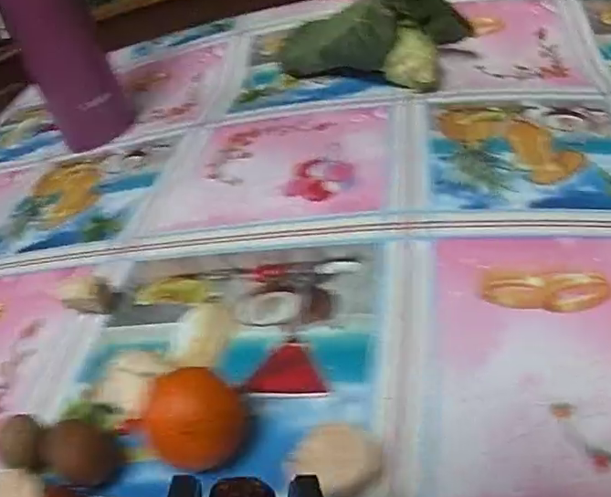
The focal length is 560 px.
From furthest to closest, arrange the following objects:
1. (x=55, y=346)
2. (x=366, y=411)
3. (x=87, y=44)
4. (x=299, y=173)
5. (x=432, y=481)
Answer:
1. (x=87, y=44)
2. (x=299, y=173)
3. (x=55, y=346)
4. (x=366, y=411)
5. (x=432, y=481)

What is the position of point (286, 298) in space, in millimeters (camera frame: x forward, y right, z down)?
(230, -8, 20)

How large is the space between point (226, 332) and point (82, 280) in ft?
0.245

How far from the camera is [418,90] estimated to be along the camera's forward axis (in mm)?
376

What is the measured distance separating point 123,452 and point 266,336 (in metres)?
0.070

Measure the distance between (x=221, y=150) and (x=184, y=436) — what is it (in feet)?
0.775

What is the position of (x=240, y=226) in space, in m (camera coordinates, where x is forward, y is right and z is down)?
(0.281, -0.032, -0.011)

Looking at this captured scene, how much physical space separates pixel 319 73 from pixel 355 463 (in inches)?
13.80

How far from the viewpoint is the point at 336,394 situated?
187 millimetres

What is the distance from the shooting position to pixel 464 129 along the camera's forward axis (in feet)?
1.051

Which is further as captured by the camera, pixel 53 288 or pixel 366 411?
pixel 53 288

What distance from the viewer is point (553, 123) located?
31.0cm

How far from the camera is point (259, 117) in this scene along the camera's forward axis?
1.279ft

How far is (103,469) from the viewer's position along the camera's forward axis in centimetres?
16.9

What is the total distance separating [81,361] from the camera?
227 mm

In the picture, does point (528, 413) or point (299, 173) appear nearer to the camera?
point (528, 413)

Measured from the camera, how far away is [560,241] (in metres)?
0.226

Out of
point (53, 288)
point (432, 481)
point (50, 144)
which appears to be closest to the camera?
point (432, 481)

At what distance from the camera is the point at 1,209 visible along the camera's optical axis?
384 millimetres

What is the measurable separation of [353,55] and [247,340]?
0.253 metres

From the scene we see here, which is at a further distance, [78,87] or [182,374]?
[78,87]

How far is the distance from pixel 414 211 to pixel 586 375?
116 millimetres

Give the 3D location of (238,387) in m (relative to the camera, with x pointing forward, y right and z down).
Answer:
(0.198, -0.024, 0.050)
